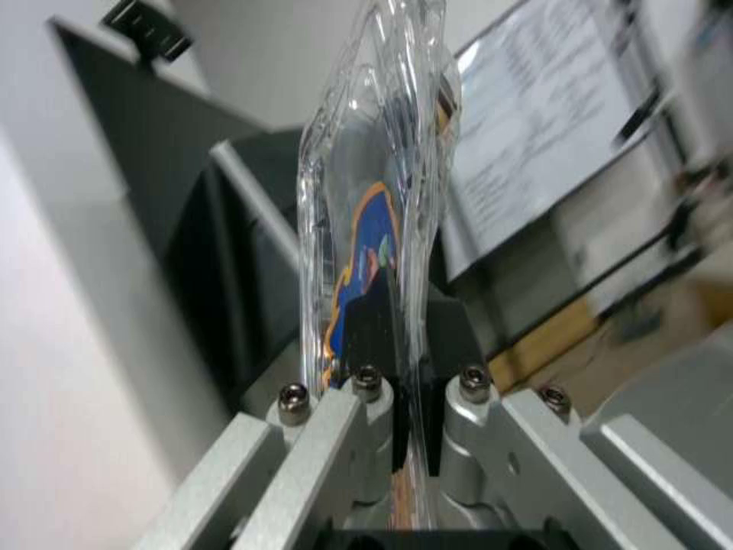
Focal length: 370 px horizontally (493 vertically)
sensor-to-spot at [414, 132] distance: 126 mm
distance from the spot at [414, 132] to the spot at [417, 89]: 11 mm
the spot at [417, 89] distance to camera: 127 mm
